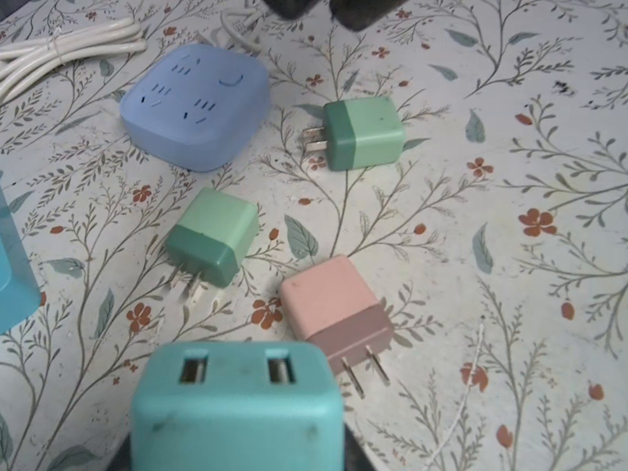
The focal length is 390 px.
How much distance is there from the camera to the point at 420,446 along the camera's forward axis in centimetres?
19.0

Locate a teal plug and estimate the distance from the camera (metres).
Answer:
(237,416), 0.068 metres

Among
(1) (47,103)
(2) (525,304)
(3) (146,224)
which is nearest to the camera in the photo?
(2) (525,304)

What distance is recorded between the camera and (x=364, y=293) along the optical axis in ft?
0.653

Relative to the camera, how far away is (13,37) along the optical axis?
0.378 metres

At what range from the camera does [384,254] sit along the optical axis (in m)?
0.242

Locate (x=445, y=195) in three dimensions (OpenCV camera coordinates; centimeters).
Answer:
(7.8, -2.4, 26.5)

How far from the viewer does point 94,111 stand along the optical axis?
1.021 feet

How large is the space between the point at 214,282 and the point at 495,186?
0.182 meters

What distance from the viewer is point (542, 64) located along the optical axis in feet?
1.084

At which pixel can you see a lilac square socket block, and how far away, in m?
(195, 107), 0.265 m

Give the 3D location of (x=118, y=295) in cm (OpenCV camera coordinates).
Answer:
(-12.0, 3.5, 22.2)

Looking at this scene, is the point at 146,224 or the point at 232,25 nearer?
the point at 146,224

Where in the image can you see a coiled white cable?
(40, 57)

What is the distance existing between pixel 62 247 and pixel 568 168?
330 mm

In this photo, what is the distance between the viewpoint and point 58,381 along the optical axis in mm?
194

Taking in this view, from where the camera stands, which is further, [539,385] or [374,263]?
[374,263]

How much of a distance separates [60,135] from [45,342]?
17.7 cm

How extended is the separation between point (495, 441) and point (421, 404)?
0.031 m

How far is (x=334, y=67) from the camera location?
336 millimetres
